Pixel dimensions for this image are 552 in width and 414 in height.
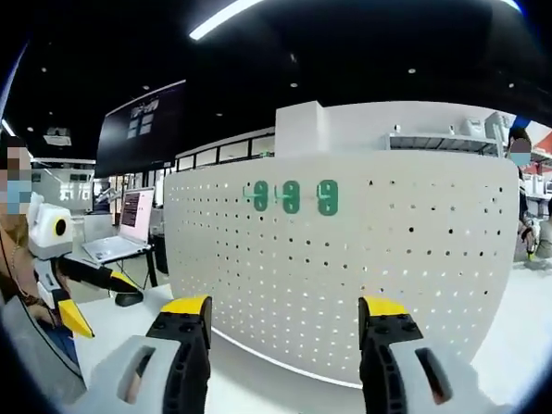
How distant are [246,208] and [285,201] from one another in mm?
72

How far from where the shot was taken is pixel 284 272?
273mm

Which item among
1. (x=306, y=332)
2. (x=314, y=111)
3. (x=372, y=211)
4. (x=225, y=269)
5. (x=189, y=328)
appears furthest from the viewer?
(x=314, y=111)

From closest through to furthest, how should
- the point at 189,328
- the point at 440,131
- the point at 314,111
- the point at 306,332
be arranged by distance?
the point at 189,328, the point at 306,332, the point at 440,131, the point at 314,111

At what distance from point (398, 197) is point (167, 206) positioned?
511 millimetres

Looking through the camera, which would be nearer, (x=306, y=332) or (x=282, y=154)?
(x=306, y=332)

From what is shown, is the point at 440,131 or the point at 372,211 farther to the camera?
the point at 440,131

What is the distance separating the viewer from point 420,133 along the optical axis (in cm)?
162.9

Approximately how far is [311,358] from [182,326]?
292mm

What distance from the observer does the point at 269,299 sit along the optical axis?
0.29 m

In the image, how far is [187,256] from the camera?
1.366 ft

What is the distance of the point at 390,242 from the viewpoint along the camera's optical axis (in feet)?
0.64

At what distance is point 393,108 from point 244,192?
9.325 ft

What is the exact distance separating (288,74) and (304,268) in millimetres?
2766

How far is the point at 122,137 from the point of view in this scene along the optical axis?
638 mm

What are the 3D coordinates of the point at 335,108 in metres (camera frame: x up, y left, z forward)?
(1.521, -0.914, 2.660)

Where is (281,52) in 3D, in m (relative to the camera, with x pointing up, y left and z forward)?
(1.888, -0.046, 1.843)

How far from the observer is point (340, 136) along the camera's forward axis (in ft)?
8.63

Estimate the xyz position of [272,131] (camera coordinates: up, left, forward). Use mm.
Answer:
(1485, 69, 3686)

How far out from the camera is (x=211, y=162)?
15.571ft

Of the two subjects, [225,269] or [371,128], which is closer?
[225,269]

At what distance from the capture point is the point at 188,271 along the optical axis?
1.376 feet

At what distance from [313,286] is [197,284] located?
286 mm
